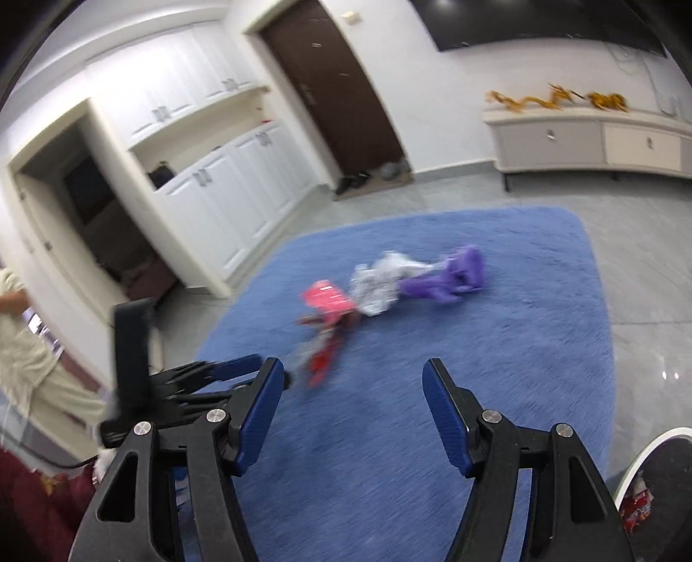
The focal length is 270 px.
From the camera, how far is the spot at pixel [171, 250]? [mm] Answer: 1739
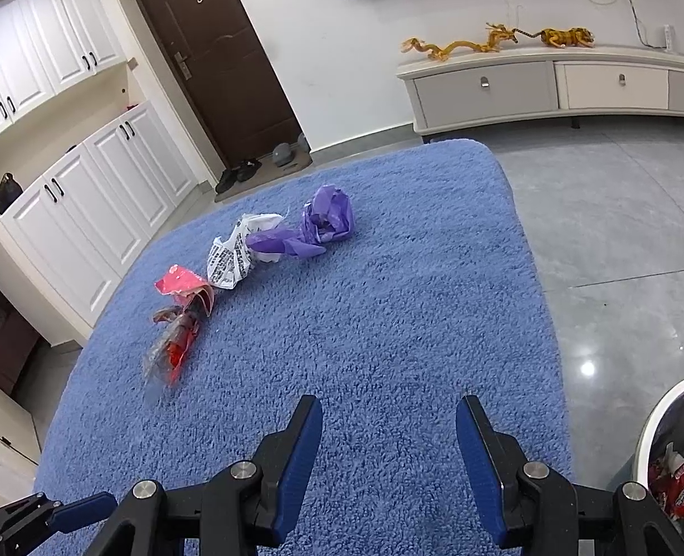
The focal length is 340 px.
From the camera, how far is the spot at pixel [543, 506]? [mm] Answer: 52
